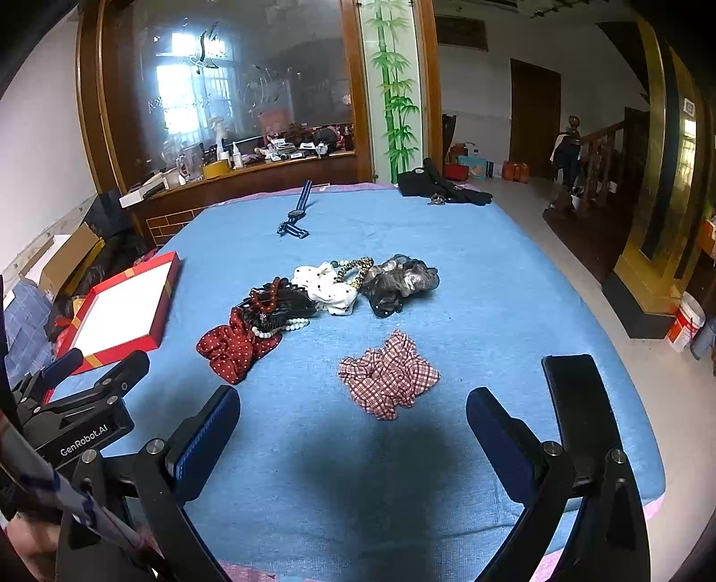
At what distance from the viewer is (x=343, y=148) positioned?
868 mm

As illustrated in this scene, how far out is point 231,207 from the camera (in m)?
0.752

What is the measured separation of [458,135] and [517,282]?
4124mm

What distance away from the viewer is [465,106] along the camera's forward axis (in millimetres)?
2990

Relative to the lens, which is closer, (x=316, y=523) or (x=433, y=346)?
(x=316, y=523)

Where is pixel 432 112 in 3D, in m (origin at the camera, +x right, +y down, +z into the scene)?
(0.260, -0.649, 0.712)

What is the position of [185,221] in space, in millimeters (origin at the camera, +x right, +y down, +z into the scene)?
(-749, -389, 1015)

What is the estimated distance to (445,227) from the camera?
527mm

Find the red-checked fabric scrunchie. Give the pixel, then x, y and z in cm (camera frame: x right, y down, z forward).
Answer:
[389,374], at (3.3, 5.8, 24.0)

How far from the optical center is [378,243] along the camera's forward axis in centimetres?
49.0

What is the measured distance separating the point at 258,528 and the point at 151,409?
19.7 centimetres

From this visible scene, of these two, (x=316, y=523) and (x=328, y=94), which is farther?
(x=328, y=94)

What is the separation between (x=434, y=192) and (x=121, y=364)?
724 millimetres

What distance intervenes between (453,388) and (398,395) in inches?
2.54

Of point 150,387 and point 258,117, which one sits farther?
point 258,117

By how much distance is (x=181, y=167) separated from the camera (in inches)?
33.74

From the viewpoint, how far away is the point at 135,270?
18.55 inches

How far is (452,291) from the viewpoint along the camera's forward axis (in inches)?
14.55
